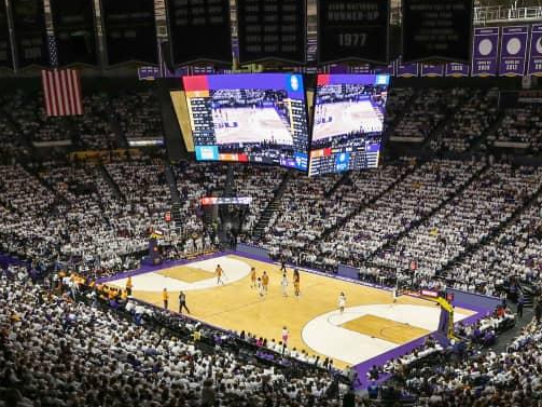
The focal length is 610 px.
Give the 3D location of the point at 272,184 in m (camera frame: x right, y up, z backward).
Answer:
(0.10, 1.35, -42.71)

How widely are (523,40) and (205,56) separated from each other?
22.2 metres

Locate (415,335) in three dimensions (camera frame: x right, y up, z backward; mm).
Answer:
(5872, -5344, -24632)

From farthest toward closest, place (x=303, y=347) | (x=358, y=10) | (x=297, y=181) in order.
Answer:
(x=297, y=181), (x=303, y=347), (x=358, y=10)

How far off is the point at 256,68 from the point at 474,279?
60.3 ft

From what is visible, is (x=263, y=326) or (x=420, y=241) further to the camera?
(x=420, y=241)

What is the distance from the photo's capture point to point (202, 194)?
139 ft

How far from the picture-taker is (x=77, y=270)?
32.4m

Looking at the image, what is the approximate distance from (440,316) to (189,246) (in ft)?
58.8

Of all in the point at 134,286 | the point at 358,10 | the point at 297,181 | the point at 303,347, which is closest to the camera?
the point at 358,10

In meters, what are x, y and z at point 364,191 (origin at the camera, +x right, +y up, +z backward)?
(6.07, 0.77, -39.33)

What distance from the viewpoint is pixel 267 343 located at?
75.8 feet

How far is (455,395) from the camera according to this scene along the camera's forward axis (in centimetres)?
1432

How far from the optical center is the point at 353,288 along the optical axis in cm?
3086

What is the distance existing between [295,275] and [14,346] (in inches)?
605

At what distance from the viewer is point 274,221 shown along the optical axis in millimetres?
39433

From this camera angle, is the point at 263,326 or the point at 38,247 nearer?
the point at 263,326

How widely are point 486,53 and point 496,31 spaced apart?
113cm

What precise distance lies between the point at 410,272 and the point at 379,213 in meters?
6.40

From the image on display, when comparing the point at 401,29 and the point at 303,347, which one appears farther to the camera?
the point at 303,347

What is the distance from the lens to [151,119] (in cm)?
4878

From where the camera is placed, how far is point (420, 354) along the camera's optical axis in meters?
21.1

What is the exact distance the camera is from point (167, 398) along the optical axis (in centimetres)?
1234
